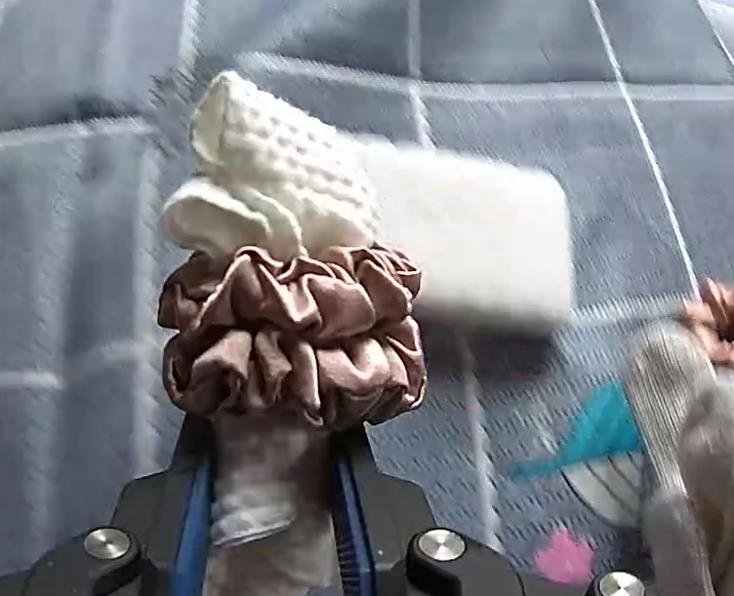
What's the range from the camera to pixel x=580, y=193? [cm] The camera sees pixel x=580, y=193 at a depth of 23.1 cm.
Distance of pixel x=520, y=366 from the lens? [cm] The distance between the camera and pixel x=520, y=366 comes out to 19.6 cm.
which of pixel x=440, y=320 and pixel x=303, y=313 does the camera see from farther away As for pixel x=440, y=320 and pixel x=303, y=313, the farther away is pixel x=440, y=320.
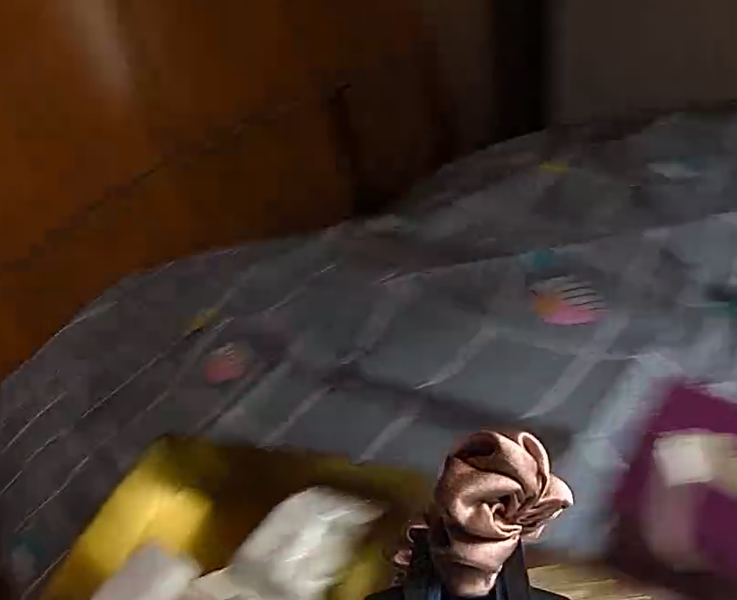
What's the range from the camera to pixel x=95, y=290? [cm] The camera sees pixel x=95, y=290 at a depth of 97.8 cm.
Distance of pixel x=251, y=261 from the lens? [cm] The distance between the camera and pixel x=251, y=261 comes out to 86.2 cm.
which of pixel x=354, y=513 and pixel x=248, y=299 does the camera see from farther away As for pixel x=354, y=513 and pixel x=248, y=299, the farther away is pixel x=248, y=299.
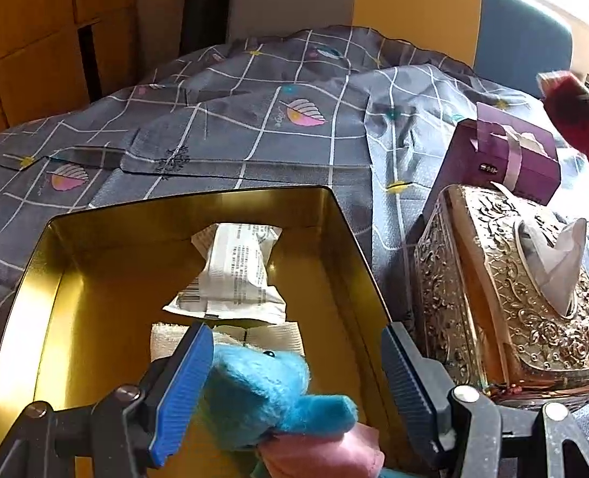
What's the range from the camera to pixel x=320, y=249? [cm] The camera sees pixel x=320, y=249 at a depth of 31.8 cm.
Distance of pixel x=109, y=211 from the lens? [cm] The distance between the camera and pixel x=109, y=211 comes out to 27.4 cm.
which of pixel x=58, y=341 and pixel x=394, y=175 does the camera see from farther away As for pixel x=58, y=341 and pixel x=394, y=175, the farther away is pixel x=394, y=175.
